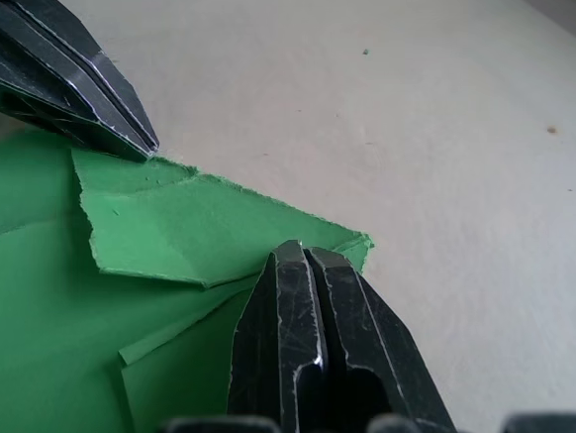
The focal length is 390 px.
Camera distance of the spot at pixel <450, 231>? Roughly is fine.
It's roughly 119 mm from the lens.
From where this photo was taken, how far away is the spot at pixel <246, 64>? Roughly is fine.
Close to 146 mm.
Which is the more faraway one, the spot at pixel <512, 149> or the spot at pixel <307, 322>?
That would be the spot at pixel <512, 149>.
